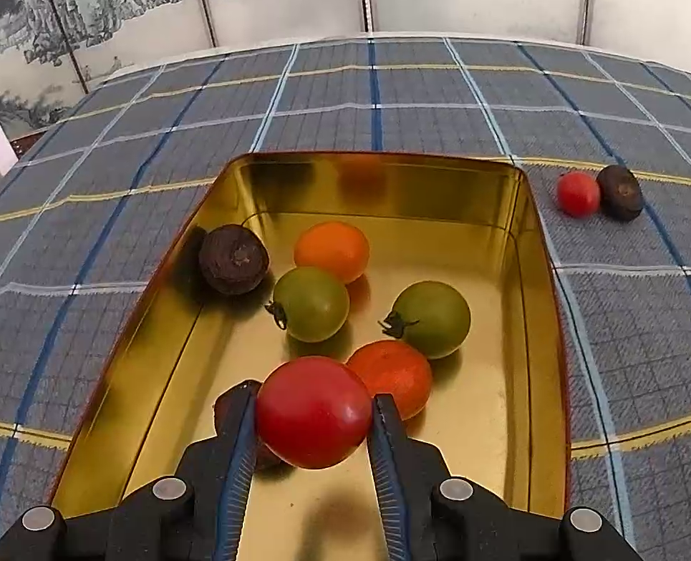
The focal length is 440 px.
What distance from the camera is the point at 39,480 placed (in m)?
0.170

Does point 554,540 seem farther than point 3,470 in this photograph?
No

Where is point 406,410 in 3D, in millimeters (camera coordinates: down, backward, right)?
(52, -169, 25)

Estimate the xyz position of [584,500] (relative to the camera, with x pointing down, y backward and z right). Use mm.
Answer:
(92, -151, 105)

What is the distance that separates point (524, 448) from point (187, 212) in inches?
10.46

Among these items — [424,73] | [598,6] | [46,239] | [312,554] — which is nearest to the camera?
[312,554]

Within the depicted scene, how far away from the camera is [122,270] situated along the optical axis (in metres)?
0.270

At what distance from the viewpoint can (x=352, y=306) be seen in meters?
0.234

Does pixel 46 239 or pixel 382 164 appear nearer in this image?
pixel 382 164

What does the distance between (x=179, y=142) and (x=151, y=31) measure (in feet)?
3.183

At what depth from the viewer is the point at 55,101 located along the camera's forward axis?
1.200 metres

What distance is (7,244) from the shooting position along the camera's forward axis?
0.311 metres

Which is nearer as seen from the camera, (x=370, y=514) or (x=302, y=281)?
(x=370, y=514)

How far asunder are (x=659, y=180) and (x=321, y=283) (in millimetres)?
307

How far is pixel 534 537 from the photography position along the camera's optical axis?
6.4cm

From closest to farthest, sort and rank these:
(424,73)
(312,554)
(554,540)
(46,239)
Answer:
(554,540)
(312,554)
(46,239)
(424,73)

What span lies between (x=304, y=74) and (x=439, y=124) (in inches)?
7.74

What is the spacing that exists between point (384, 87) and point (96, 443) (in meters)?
0.409

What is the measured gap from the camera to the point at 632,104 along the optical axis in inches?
15.57

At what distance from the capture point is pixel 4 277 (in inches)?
10.98

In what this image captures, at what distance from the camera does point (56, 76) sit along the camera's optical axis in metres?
1.126

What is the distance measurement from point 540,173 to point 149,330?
287 millimetres

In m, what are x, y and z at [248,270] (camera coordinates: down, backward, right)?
(-0.005, -0.232, -0.052)
